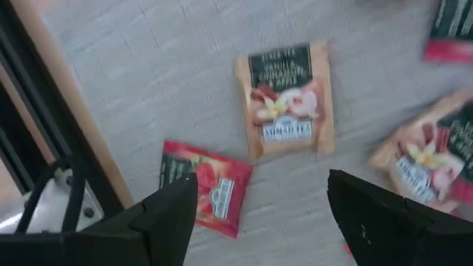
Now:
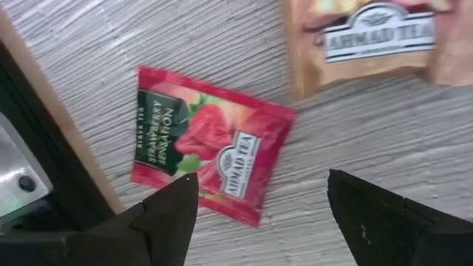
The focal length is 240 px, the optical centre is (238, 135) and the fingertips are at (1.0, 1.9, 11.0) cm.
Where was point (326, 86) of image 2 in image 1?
[266, 153]
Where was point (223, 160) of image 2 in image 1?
[213, 195]
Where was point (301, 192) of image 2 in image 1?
[261, 214]
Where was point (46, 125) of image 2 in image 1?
[102, 174]
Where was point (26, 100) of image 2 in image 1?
[92, 158]
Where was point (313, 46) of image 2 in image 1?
[258, 133]
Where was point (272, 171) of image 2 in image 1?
[242, 201]
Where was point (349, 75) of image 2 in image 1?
[277, 148]
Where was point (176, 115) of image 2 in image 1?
[185, 169]
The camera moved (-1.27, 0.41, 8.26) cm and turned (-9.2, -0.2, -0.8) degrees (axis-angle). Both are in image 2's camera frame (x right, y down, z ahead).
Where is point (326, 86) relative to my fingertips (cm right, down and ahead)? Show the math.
Match in image 1: (266, 153)
Lens distortion: small
With the camera's turn undone = (266, 153) rotated by (9.2, 0.2, 0.8) degrees = (267, 115)
Shift in x = 267 - 326 = -59 px
Pixels from centre = 267 - 238 = 29 px
Depth = (focal length × move right - pixels from centre × move ahead) / shift = (240 × (-1.27) - 29 × 8.26) / (-59) = (-304.8 - 239.54) / (-59) = -544.34 / (-59) = 9.2 cm
Right of the camera = (x - centre x) × depth / focal length = (326 - 238) × 9.2 / 240 = 3.4 cm
Down from the camera = (y - centre y) × depth / focal length = (86 - 135) × 9.2 / 240 = -1.9 cm
From the fingertips = (right, down, depth) - fingertips = (3.4, -1.9, 9.2) - (1.0, 1.9, 11.0) = (2.4, -3.8, -1.8) cm
Would the fingertips close on that exact spot? no
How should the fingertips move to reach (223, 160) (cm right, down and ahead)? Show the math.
Match in image 1: (213, 195)
Lens distortion: small
With the camera's turn undone = (213, 195) rotated by (9.2, 0.2, 0.8) degrees = (214, 155)
Shift in x = 214 - 223 = -9 px, too small to triangulate
Depth ≈ 11.7 cm
Right of the camera = (x - centre x) × depth / focal length = (223 - 238) × 11.7 / 240 = -0.7 cm
Down from the camera = (y - centre y) × depth / focal length = (160 - 135) × 11.7 / 240 = 1.2 cm
From the fingertips = (right, down, depth) - fingertips = (-0.7, 1.2, 11.7) - (1.0, 1.9, 11.0) = (-1.7, -0.7, 0.7) cm
Would the fingertips close on that exact spot? maybe
